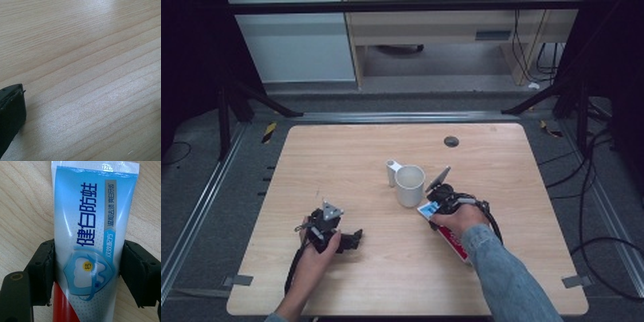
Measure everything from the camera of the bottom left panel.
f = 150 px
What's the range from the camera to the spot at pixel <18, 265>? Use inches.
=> I'd say 4.4in.
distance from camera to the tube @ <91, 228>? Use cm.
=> Looks like 7.6cm.
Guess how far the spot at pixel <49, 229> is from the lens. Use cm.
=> I'd say 10.8cm.
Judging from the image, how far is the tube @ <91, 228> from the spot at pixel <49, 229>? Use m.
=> Around 0.043m.
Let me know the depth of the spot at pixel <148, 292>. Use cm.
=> I'd estimate 6.9cm.
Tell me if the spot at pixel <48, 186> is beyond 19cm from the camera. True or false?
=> False
